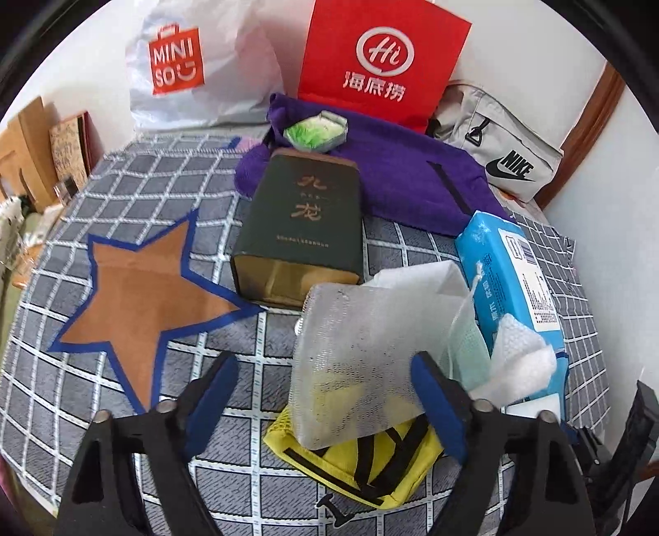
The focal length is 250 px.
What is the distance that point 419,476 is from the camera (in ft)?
0.374

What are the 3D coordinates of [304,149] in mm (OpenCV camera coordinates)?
(-26, -166, 275)

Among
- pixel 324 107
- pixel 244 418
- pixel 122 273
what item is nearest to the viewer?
pixel 244 418

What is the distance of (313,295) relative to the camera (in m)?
0.104

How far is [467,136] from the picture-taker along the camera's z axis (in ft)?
1.125

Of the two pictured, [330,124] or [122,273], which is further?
[330,124]

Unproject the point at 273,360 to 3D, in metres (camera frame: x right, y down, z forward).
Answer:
(-0.036, 0.051, 0.168)

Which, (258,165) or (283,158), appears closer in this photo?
(283,158)

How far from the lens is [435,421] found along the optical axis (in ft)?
0.260

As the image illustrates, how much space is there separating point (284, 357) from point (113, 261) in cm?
17.9

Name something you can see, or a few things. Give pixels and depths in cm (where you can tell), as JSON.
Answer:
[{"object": "dark green tin", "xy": [301, 223], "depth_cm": 15.2}, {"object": "purple towel", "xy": [404, 173], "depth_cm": 31.7}, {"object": "checked cloth", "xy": [82, 412]}, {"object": "yellow pouch", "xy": [363, 466], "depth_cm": 12.3}, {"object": "white mesh bag", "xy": [363, 359]}, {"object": "red paper bag", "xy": [379, 62]}]

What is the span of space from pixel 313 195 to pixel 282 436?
15.5cm

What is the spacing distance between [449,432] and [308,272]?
11.1cm

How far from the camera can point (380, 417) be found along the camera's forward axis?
4.95 inches

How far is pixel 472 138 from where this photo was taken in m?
0.342

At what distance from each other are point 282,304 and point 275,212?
0.070 meters

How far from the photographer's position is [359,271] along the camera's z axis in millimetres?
146

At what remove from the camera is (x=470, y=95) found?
0.957 ft
